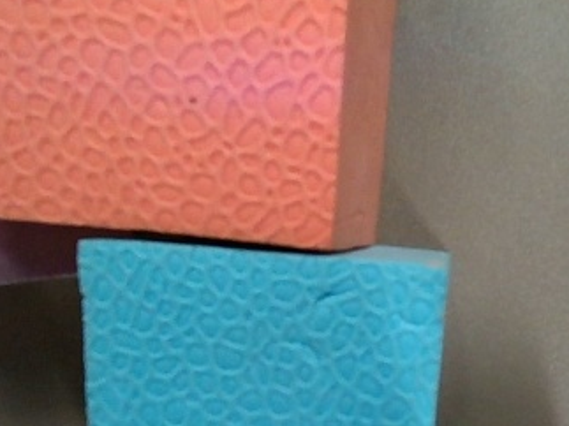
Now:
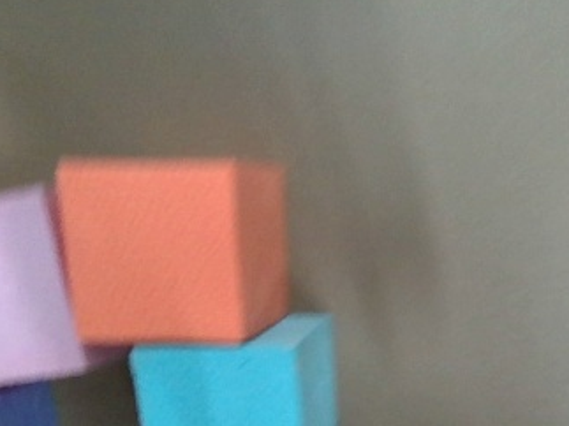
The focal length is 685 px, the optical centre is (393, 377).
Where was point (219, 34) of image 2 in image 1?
out of view
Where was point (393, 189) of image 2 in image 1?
out of view
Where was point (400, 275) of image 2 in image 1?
out of view
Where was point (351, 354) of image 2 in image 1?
[478, 321]
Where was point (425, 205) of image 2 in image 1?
out of view
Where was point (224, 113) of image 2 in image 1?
out of view
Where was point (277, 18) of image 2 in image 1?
out of view
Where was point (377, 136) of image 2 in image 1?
out of view
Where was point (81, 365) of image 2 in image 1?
out of view
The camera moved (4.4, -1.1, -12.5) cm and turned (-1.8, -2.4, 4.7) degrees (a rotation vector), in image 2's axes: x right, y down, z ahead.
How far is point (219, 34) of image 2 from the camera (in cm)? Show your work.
Match in image 1: out of view, so can't triangulate
Estimated depth ~ 26.3 cm
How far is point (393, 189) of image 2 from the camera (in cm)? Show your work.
Match in image 1: out of view, so can't triangulate
Estimated depth ~ 27.1 cm
